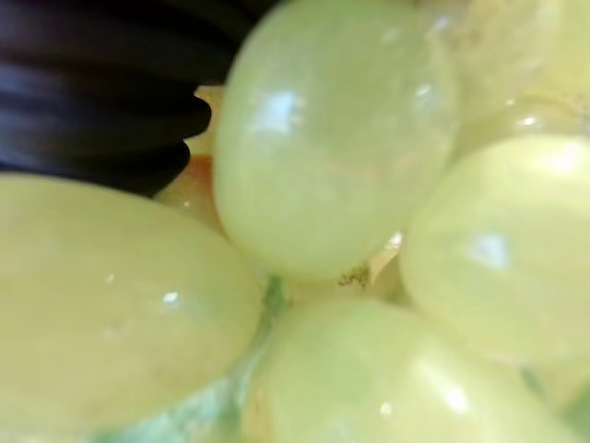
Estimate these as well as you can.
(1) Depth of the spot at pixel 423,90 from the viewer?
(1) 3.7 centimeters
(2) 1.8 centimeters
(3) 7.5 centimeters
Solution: 3
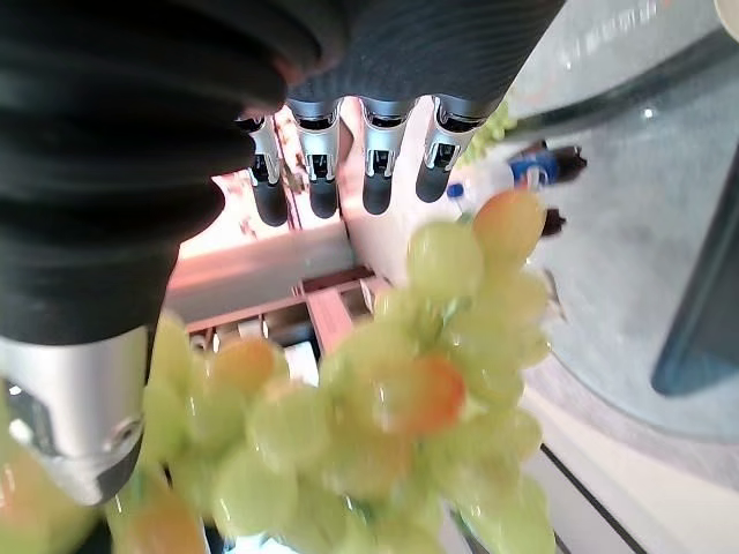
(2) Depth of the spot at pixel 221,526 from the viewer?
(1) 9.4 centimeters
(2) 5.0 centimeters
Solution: 1
